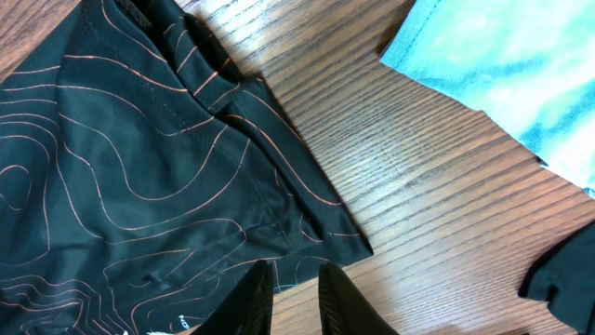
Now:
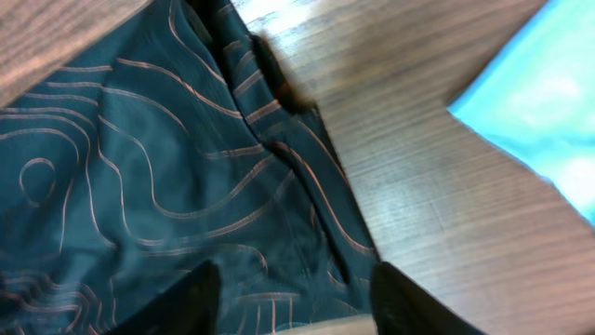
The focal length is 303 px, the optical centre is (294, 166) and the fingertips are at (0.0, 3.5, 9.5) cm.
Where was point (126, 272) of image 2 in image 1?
[117, 261]
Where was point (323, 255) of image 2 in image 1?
[293, 215]
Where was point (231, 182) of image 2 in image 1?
[196, 159]
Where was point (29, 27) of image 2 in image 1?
out of view
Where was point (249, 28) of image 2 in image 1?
[185, 10]
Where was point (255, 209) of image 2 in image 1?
[226, 182]
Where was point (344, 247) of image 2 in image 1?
[312, 204]
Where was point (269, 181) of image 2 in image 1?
[231, 153]
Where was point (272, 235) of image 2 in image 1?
[244, 204]
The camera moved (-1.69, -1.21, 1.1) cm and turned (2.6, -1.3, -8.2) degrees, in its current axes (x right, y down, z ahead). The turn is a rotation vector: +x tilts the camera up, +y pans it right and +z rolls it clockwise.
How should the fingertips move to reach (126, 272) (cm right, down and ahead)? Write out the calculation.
In image 1: (117, 261)
Lens distortion: small
Without the rotation = (117, 261) rotated by (-2.6, 1.3, 8.2) degrees = (111, 249)
Shift in y = 249 - 272 = -23 px
Pixels from centre = 249 - 166 = 83 px
Depth = (focal length × move down - pixels from centre × move ahead) / shift = (303 × (-1.21) - 83 × 1.1) / (-23) = (-366.63 - 91.3) / (-23) = -457.93 / (-23) = 19.9 cm
Right of the camera ≈ -11.2 cm
Down from the camera ≈ 7.0 cm
From the fingertips = (right, down, depth) - fingertips = (-11.2, 7.0, 19.9) - (0.0, 3.5, 9.5) = (-11.2, 3.5, 10.4) cm
Would the fingertips close on that exact spot? no
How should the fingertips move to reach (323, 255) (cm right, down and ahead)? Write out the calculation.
In image 1: (293, 215)
Lens distortion: small
Without the rotation = (293, 215) rotated by (-2.6, 1.3, 8.2) degrees = (292, 229)
Shift in x = 292 - 323 = -31 px
Pixels from centre = 292 - 294 = -2 px
Depth = (focal length × move right - pixels from centre × move ahead) / shift = (303 × (-1.69) - (-2) × 1.1) / (-31) = (-512.07 - (-2.2)) / (-31) = -509.87 / (-31) = 16.4 cm
Right of the camera = (x - centre x) × depth / focal length = (323 - 294) × 16.4 / 303 = 1.6 cm
Down from the camera = (y - centre y) × depth / focal length = (255 - 166) × 16.4 / 303 = 4.8 cm
From the fingertips = (right, down, depth) - fingertips = (1.6, 4.8, 16.4) - (0.0, 3.5, 9.5) = (1.6, 1.3, 6.9) cm
Would the fingertips close on that exact spot? no
